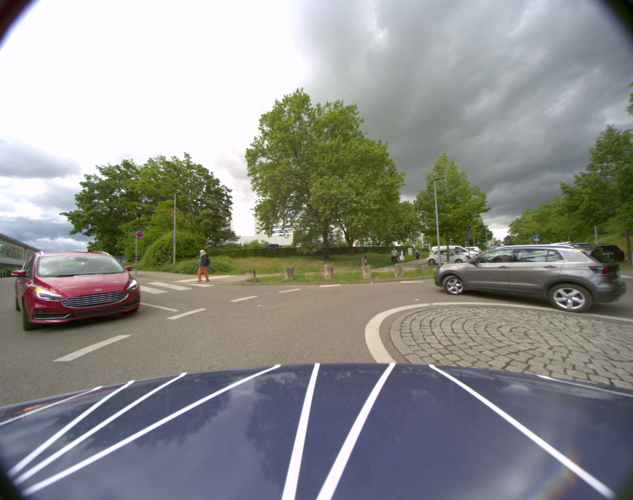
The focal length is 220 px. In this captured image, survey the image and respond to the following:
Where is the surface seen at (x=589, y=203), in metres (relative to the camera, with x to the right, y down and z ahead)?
(17.60, -3.13, 14.37)

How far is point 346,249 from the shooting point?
3994 cm

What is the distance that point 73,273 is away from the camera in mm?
6804

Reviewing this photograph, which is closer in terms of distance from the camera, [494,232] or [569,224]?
[569,224]

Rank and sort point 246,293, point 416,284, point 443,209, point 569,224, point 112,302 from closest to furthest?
point 112,302, point 246,293, point 416,284, point 443,209, point 569,224

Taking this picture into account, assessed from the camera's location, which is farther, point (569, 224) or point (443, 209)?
point (569, 224)

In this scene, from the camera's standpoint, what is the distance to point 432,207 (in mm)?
18746

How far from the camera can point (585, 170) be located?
48.9 feet

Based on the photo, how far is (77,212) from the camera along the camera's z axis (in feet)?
99.7

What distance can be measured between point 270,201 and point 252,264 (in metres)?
7.50

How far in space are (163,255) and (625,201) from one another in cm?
3187

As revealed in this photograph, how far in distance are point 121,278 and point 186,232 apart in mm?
14787

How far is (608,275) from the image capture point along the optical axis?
4.63 meters

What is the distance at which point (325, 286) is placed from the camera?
997cm

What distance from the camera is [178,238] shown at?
18.0 m

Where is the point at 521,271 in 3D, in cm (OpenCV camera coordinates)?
(533, 48, 580)

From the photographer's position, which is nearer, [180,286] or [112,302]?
[112,302]

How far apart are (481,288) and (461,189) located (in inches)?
571

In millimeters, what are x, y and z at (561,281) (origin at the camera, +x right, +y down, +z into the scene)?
(5657, 669, 5153)

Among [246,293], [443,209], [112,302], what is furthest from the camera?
[443,209]

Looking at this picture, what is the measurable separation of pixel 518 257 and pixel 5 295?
62.5ft

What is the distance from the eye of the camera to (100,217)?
31.6 metres

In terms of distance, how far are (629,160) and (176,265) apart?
31.3 m
